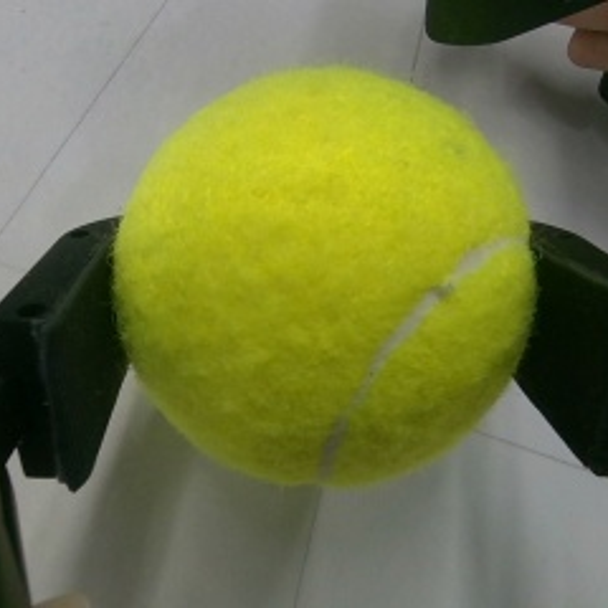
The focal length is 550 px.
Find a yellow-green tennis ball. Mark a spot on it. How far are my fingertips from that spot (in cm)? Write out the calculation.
Where the fingertips would meet: pixel (302, 280), depth ≈ 10.8 cm
Yellow-green tennis ball: pixel (325, 290), depth ≈ 5.7 cm
Ahead = object depth - fingertip depth = 5.7 - 10.8 = -5.1 cm
Right of the fingertips ≈ 0.0 cm
Down from the fingertips ≈ 0.3 cm
Straight-line distance = sqrt(ahead^2 + right^2 + down^2) = sqrt((-5.1)^2 + 0.0^2 + 0.3^2) = 5.1 cm
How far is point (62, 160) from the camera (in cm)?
15.1
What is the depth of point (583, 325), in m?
0.07
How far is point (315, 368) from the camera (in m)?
0.06
